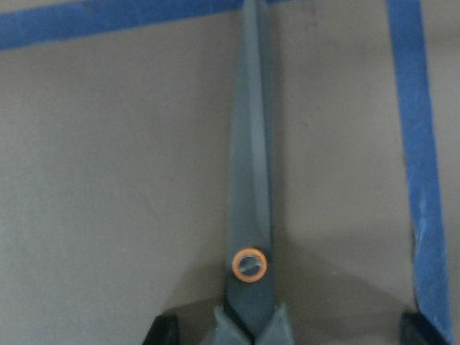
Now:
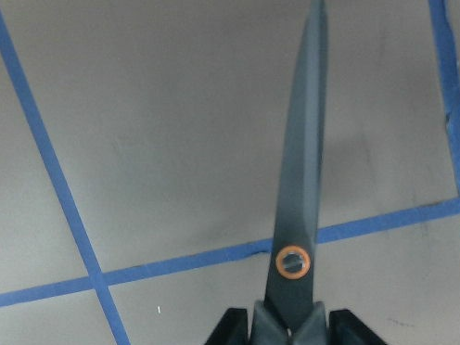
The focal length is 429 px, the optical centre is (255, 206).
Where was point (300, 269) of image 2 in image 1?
moved
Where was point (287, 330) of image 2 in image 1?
moved
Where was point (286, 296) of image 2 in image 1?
moved
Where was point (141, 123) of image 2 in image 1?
out of view
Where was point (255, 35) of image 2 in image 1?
out of view
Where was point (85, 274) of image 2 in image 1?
out of view
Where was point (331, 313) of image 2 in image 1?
on the gripper
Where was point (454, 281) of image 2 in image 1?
[366, 130]
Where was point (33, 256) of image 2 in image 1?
out of view
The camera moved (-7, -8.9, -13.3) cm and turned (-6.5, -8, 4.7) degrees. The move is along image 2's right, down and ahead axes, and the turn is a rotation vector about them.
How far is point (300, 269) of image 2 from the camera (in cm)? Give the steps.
Match in image 1: it moved, so can't triangulate
Depth ≈ 13.8 cm
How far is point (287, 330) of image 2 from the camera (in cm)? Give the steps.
Match in image 1: it moved, so can't triangulate
Depth ≈ 13.8 cm
